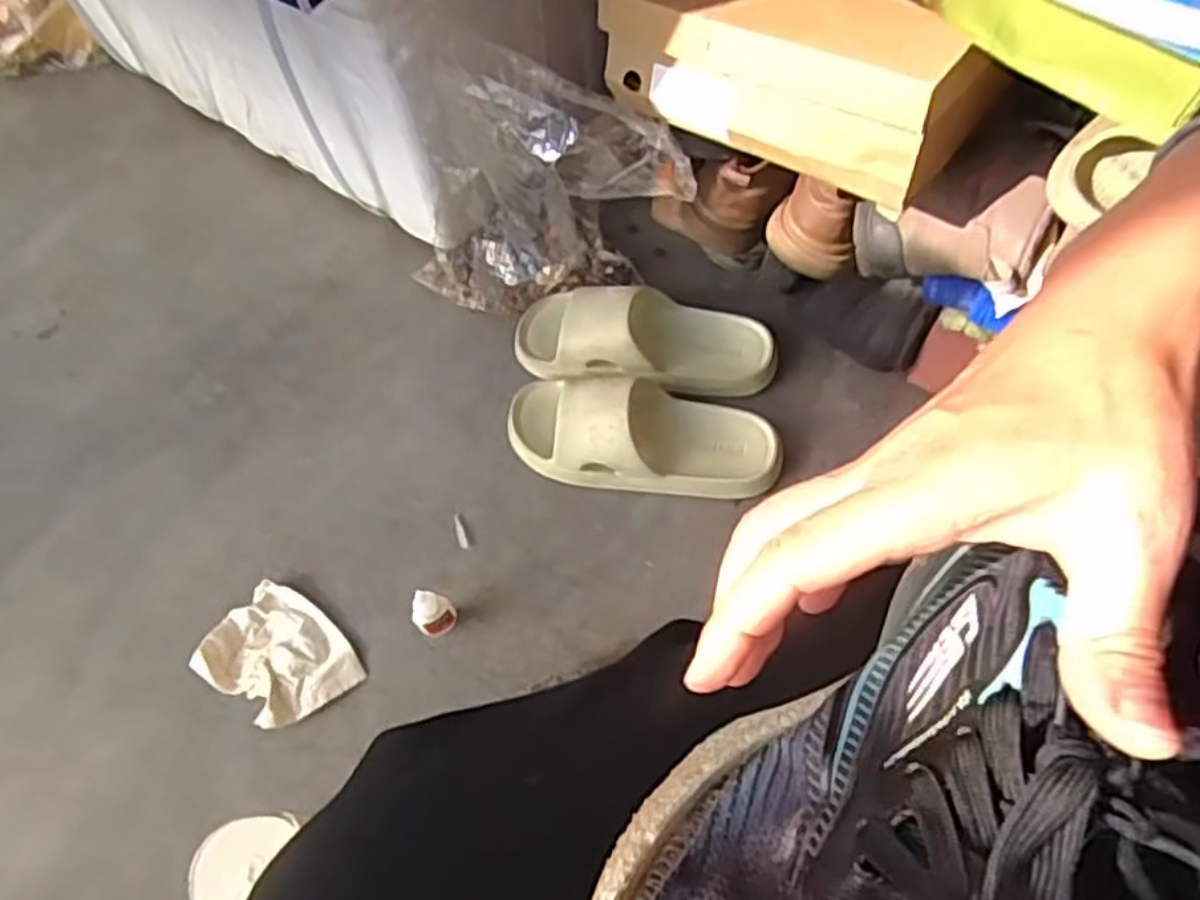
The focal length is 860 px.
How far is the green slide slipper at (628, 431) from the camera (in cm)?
81.4
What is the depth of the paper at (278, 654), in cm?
75.3
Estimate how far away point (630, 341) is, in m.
0.831
